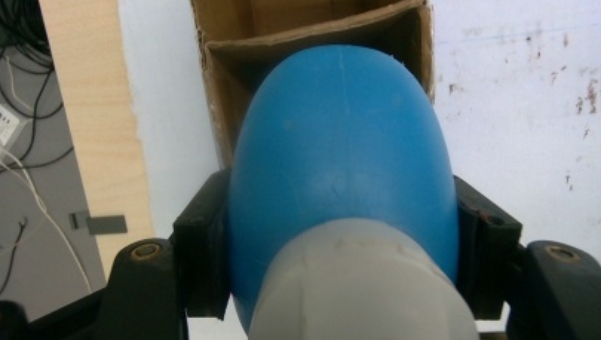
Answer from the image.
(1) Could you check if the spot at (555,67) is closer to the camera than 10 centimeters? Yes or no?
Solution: no
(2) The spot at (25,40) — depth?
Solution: 92.9 centimeters
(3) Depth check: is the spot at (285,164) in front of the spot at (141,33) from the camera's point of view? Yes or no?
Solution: yes
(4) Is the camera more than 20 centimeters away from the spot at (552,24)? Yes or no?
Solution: yes
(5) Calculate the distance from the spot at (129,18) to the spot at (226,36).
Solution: 18.4 centimeters
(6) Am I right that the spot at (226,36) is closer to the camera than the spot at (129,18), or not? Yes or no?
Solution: yes
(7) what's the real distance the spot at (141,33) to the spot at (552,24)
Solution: 37.4 centimeters
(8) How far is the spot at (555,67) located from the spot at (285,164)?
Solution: 32.8 centimeters
